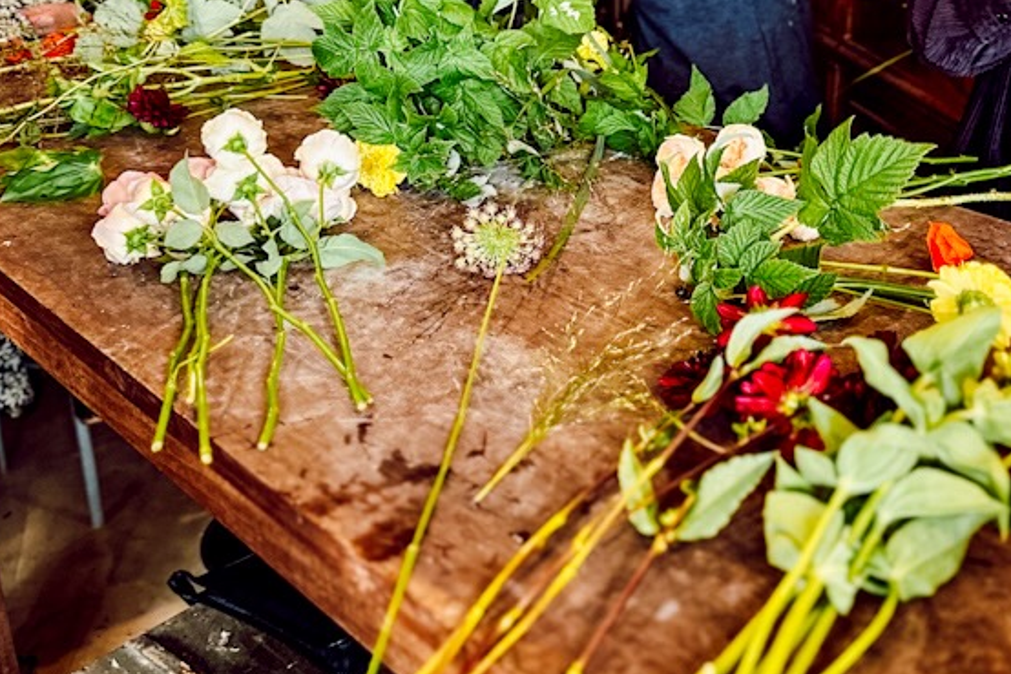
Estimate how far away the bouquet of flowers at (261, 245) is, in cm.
133.3
